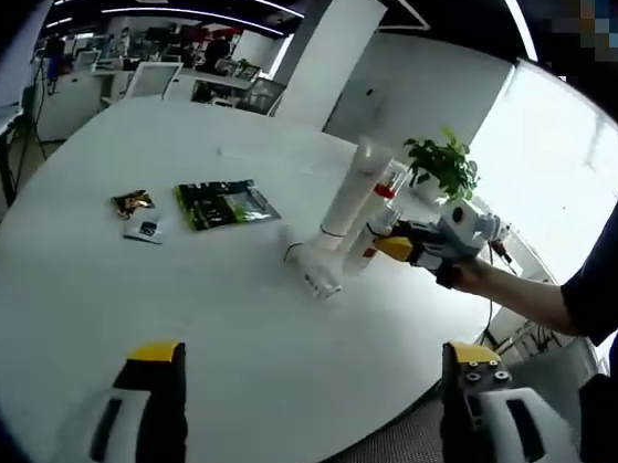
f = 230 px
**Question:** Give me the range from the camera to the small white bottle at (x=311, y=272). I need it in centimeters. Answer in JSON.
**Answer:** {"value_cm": 29.7}

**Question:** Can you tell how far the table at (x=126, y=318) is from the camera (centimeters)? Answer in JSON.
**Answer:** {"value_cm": 16.2}

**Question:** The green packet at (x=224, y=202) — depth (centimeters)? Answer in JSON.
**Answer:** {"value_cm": 36.2}

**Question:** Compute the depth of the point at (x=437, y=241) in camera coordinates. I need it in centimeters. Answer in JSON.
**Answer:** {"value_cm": 30.5}

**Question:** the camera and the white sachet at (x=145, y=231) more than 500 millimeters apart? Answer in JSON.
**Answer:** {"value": false}

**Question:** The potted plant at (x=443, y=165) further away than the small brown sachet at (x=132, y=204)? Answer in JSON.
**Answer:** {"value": true}

